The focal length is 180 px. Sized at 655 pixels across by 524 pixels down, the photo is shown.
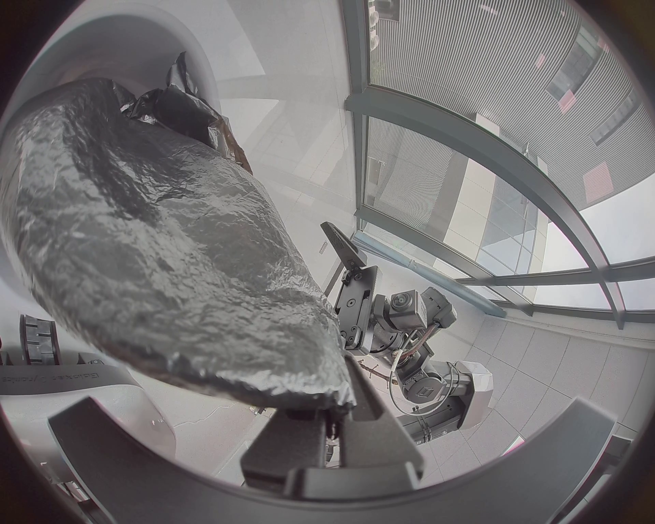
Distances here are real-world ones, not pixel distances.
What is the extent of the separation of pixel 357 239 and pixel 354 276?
262.1 centimetres

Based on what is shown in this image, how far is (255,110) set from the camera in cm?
32.9

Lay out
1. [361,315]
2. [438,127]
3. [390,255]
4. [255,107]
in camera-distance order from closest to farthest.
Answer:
[361,315], [255,107], [438,127], [390,255]

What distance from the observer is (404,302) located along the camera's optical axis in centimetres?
15.7

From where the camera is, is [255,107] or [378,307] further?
[255,107]

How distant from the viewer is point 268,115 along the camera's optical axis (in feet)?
1.233

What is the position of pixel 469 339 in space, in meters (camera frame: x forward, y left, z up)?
(2.434, -2.481, -1.333)

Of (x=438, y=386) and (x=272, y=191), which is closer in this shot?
(x=438, y=386)

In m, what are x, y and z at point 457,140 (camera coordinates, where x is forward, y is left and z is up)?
(0.528, -0.530, 0.502)

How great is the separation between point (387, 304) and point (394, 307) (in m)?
0.017

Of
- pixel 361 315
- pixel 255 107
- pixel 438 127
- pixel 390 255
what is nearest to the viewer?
pixel 361 315

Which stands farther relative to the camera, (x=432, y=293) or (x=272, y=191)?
(x=272, y=191)

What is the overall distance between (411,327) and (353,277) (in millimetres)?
91

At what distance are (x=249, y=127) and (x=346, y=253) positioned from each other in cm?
41.7

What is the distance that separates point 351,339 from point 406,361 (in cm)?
12.5

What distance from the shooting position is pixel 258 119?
14.02 inches

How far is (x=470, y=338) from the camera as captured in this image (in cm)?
243.3

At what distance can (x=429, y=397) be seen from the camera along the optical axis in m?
0.196

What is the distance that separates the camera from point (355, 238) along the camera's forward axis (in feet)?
9.081

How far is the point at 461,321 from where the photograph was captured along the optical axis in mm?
2503

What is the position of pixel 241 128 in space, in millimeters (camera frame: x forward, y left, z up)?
(334, 207, 323)

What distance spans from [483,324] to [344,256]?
12.102ft

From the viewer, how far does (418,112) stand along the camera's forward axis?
553 millimetres
